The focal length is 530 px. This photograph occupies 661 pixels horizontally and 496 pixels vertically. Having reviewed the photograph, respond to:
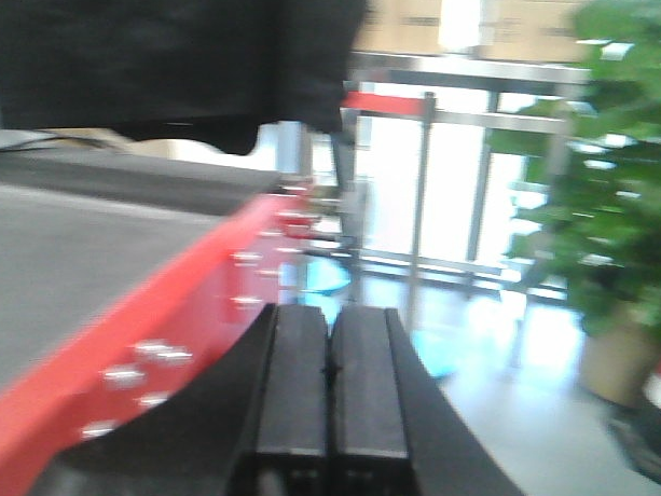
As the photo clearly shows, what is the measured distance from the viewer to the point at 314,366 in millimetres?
92

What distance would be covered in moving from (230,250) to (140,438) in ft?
1.54

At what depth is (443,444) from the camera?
0.08m

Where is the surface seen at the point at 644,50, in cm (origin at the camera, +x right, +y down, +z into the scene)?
(75.7, -47.8, 129.2)

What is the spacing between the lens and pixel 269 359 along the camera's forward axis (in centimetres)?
9.3

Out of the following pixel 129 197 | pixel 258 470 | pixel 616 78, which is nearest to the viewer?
pixel 258 470

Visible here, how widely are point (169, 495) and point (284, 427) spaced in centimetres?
2.1

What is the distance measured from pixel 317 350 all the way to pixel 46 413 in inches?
9.28

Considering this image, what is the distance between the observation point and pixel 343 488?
0.245 ft

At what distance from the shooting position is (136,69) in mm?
663

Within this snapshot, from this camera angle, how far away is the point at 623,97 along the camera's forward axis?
139.1cm

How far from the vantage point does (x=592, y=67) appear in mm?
1428

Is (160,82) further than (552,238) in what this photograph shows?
No

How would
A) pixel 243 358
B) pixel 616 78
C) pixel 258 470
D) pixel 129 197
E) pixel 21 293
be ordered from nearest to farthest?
pixel 258 470, pixel 243 358, pixel 21 293, pixel 129 197, pixel 616 78

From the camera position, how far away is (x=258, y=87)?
2.229 ft

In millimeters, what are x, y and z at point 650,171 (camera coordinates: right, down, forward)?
(764, -182, 1291)

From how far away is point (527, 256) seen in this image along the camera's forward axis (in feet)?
5.22

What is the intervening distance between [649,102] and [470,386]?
940 mm

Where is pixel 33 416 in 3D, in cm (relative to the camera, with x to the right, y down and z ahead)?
(-14.7, 8.4, 26.7)

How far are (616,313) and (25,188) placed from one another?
1.49 meters

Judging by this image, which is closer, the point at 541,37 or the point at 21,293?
the point at 21,293

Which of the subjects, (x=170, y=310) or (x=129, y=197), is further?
(x=129, y=197)

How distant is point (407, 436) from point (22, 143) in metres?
0.94
